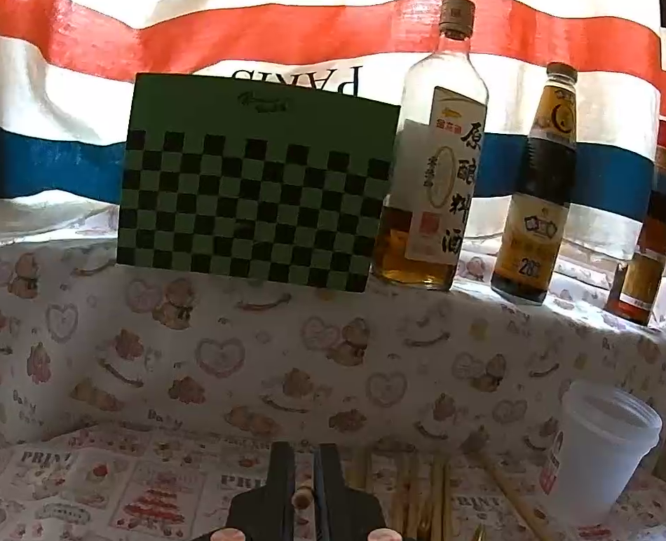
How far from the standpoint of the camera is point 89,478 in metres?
0.24

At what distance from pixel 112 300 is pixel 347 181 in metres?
0.19

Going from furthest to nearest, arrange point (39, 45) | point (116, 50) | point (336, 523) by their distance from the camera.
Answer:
point (116, 50), point (39, 45), point (336, 523)

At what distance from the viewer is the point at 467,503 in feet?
0.98

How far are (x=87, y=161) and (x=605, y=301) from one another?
58.4cm

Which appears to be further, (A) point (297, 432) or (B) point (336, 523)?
(A) point (297, 432)

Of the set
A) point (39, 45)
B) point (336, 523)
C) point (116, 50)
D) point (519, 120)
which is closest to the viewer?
point (336, 523)

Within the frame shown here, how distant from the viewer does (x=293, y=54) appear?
0.37 meters

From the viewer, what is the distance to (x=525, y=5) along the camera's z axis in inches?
13.38

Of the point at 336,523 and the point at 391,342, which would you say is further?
the point at 391,342

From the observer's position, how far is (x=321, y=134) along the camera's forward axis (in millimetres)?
268

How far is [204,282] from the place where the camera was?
0.975ft

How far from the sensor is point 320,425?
0.33m

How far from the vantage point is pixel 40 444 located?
10.86 inches

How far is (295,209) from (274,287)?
0.205 feet

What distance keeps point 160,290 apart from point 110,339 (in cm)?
5.7

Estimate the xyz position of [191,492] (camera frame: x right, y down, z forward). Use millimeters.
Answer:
(-97, 151, 256)

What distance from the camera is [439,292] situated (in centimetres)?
34.4

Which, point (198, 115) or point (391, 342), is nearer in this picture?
point (198, 115)

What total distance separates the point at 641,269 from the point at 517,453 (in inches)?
10.31

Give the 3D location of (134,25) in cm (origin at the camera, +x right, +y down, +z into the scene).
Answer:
(-16.7, -22.9, 31.3)

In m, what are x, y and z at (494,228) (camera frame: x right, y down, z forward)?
(0.161, -0.046, 0.411)

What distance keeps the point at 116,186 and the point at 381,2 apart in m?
0.30
